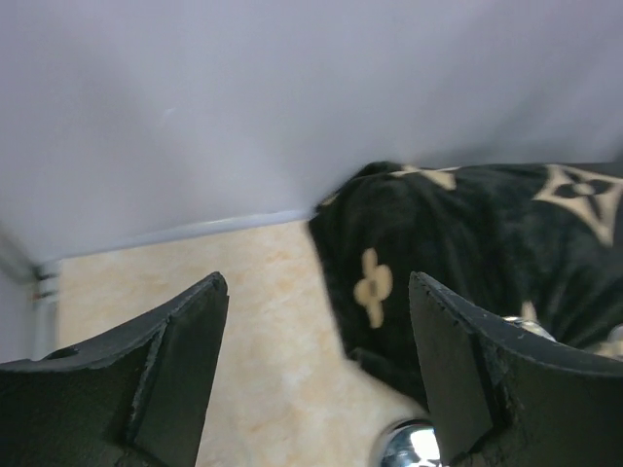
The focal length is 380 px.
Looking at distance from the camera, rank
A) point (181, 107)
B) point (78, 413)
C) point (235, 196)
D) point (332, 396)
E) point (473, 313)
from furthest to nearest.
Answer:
1. point (235, 196)
2. point (332, 396)
3. point (181, 107)
4. point (473, 313)
5. point (78, 413)

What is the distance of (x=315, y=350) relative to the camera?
0.573 metres

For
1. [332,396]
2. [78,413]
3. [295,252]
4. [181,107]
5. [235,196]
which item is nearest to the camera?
[78,413]

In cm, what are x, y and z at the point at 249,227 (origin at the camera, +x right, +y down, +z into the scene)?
(-11.6, -1.2, 66.4)

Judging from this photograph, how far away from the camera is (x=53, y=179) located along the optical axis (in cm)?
46.8

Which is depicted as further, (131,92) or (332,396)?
(332,396)

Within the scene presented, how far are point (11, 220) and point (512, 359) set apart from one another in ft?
2.045

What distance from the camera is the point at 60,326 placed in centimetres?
53.5

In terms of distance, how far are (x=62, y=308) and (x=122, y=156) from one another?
254 mm

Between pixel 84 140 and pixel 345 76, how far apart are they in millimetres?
318

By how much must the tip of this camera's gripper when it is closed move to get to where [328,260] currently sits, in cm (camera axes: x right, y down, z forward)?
(1.9, 2.5, 49.3)

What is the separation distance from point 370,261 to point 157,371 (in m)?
0.494

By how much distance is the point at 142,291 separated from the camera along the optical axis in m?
0.578

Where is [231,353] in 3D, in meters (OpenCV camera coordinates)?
(-0.124, 0.174, 0.553)

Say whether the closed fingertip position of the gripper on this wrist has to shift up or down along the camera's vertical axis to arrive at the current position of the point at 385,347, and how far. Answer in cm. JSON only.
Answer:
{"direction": "down", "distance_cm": 14.2}

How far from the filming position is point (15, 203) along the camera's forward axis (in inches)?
19.03

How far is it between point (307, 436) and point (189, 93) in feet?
1.508

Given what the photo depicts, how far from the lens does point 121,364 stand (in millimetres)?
71

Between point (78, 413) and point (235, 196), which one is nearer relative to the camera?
point (78, 413)

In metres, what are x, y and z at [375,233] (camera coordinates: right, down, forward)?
(0.086, -0.002, 0.557)

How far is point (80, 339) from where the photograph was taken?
0.531 meters

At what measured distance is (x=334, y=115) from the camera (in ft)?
1.713

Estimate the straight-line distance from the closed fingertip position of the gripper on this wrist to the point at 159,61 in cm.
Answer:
34.2

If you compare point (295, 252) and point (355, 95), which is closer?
point (355, 95)

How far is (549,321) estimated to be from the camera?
0.484 m

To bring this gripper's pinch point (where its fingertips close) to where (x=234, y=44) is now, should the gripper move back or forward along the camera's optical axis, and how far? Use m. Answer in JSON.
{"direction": "forward", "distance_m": 0.241}

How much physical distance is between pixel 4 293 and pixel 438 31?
67.3cm
